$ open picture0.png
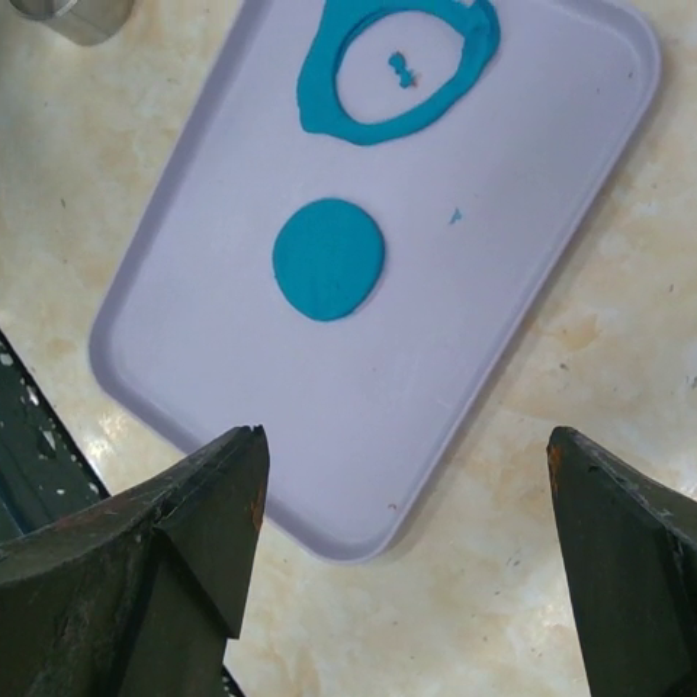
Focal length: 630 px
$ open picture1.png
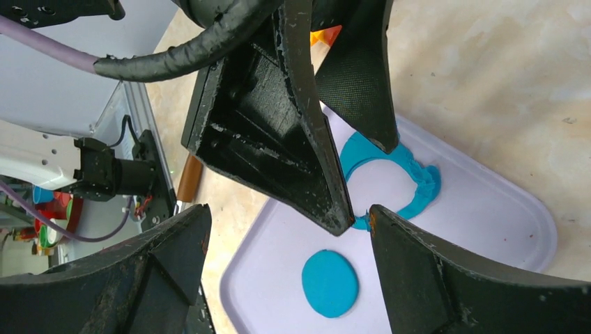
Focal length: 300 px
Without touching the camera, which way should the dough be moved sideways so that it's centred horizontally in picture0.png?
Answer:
left
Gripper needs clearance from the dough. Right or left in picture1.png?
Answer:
left
